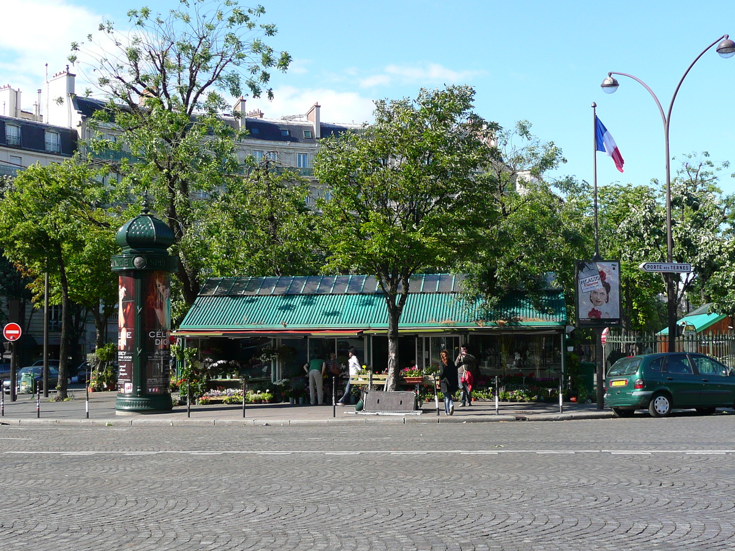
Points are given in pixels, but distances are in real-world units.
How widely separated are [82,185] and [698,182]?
28.4 meters

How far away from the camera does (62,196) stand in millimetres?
32068

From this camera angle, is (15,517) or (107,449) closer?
(15,517)

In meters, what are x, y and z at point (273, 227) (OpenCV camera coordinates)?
(-4.11, -2.11, 37.45)

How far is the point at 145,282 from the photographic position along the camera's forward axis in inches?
902

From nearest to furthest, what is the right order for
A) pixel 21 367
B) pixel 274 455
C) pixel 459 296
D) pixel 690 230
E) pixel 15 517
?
1. pixel 15 517
2. pixel 274 455
3. pixel 459 296
4. pixel 690 230
5. pixel 21 367

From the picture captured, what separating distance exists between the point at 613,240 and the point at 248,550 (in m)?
32.8

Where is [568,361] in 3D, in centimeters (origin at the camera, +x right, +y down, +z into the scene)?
(596, 255, 2512)

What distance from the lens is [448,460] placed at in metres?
11.9

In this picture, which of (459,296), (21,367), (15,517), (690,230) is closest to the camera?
(15,517)

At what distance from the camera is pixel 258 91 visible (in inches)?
1199

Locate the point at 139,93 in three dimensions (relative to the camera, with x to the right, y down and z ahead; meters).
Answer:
(-8.25, -6.57, 31.03)

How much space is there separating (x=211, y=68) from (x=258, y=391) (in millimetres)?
11946

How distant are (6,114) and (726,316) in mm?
56311

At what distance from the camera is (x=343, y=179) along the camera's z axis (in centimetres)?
2316

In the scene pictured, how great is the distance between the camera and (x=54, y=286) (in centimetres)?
4552

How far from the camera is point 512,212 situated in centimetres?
2773

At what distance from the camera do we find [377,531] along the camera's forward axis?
23.5ft

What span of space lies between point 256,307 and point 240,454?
1461cm

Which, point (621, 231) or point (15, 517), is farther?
point (621, 231)

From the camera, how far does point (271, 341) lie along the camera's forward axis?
89.3 feet

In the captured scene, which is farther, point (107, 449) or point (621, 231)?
point (621, 231)

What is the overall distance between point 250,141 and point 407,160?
5853 cm
